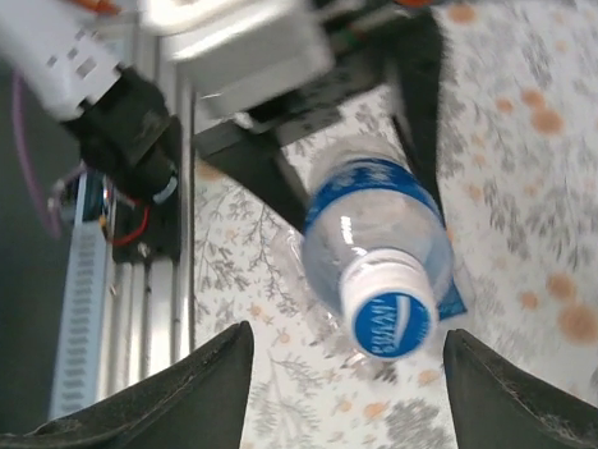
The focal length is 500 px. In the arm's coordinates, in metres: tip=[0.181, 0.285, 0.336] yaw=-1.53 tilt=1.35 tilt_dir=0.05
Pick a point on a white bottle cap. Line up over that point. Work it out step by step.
White bottle cap: pixel (386, 294)
Where the gripper would land: (349, 349)
Offset right in the image ≈ 0.012 m
Offset up in the image ≈ 0.015 m
Image right, in the arm's axes = (cos(yaw), sin(yaw)) = (cos(-1.53), sin(-1.53)) = (0.041, -0.999)
Image up, in the arm's axes = (-sin(yaw), cos(yaw)) = (0.999, 0.041)
Move = offset right × image right + offset up × image up = 0.012 × (0.041, -0.999) + 0.015 × (0.999, 0.041) = (0.015, -0.011) m
Target = tip + move = (0.181, 0.285) + (0.015, -0.011) = (0.196, 0.274) m
Length of the move = √(0.015² + (-0.011)²) = 0.019 m
Lined up to begin with (within 0.02 m)? 0.019 < 0.02, so yes
